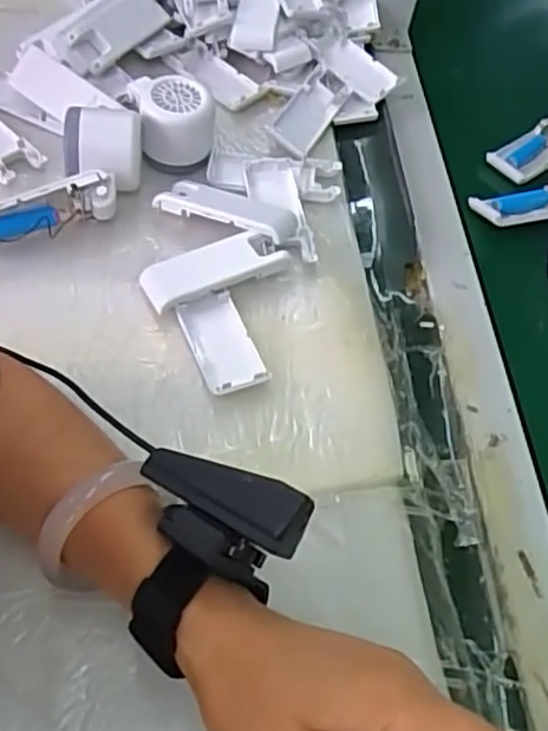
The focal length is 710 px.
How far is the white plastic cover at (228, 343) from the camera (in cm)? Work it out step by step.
Endpoints: (202, 296), (242, 389)
Physical size ≈ 6.6 cm
Size in pixels = sqrt((242 - 202)^2 + (389 - 296)^2) = 101 px
Distance = focal length * physical size / size in pixels = 710 * 6.6 / 101 = 46.4 cm
